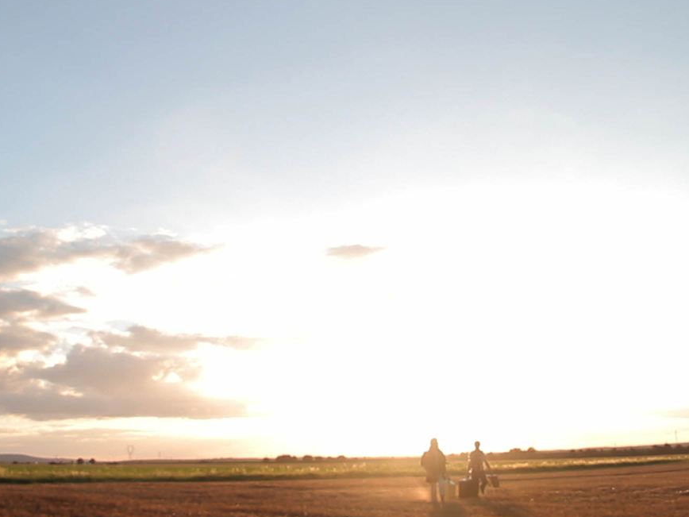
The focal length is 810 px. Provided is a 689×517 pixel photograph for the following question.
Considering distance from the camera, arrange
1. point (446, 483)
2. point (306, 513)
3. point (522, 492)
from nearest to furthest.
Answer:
1. point (306, 513)
2. point (446, 483)
3. point (522, 492)

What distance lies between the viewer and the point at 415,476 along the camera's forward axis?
198ft

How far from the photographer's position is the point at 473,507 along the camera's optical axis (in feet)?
102

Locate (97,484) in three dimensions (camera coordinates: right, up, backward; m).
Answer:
(-15.21, -13.89, -49.20)

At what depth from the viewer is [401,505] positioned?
3219 cm

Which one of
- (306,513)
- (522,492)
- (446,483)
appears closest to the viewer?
(306,513)

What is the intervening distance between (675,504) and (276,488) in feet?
71.5

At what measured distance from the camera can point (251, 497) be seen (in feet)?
123

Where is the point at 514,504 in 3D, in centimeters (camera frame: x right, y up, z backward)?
(671, -974, -3225)

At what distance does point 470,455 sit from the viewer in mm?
37409

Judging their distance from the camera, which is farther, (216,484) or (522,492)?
(216,484)

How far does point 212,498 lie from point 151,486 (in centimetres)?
1179

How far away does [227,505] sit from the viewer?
32.3 m

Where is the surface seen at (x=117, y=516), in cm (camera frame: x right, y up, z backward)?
(-753, -855, -2649)

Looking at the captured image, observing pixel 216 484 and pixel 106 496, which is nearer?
pixel 106 496

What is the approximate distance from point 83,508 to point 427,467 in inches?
534

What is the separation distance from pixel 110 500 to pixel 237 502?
525 centimetres

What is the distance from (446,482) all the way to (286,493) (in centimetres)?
990

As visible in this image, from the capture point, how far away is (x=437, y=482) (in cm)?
3379

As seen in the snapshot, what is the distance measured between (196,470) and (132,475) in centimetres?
1461

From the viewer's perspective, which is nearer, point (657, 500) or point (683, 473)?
point (657, 500)

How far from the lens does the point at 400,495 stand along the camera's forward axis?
38321mm

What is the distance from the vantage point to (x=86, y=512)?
1087 inches
